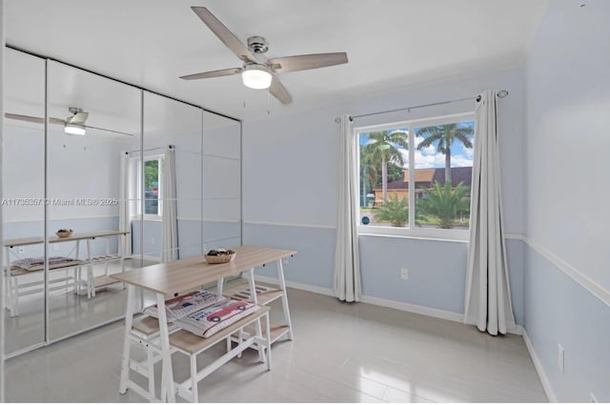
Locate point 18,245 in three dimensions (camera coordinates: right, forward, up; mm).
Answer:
(-2333, 2338, -349)

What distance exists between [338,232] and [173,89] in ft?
8.19

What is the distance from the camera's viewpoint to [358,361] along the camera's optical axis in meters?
2.23

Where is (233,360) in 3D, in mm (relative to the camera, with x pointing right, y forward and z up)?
(-565, 2252, -1241)

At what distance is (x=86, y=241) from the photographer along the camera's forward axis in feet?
9.43

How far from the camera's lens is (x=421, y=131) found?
10.5 ft

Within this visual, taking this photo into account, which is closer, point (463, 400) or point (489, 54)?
point (463, 400)

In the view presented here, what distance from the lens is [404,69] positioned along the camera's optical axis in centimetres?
272

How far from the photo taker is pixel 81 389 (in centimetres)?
190

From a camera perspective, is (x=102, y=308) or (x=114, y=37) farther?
(x=102, y=308)

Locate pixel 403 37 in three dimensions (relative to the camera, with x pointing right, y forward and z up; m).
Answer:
(0.75, 2.19, 1.26)

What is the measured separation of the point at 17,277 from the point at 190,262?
1530 millimetres

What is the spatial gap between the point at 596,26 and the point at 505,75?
5.59ft

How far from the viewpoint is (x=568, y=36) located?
146cm

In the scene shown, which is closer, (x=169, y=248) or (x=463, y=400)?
(x=463, y=400)

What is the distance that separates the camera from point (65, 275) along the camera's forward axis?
2676 millimetres

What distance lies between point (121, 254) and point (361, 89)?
319 cm

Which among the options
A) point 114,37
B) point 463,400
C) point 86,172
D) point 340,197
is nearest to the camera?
point 463,400

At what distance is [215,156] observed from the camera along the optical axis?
4293 mm

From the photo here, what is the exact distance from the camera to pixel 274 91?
246 centimetres

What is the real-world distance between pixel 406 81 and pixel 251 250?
234 centimetres

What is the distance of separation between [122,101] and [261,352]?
115 inches

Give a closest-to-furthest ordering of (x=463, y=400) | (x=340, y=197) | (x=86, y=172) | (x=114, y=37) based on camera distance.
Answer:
(x=463, y=400), (x=114, y=37), (x=86, y=172), (x=340, y=197)
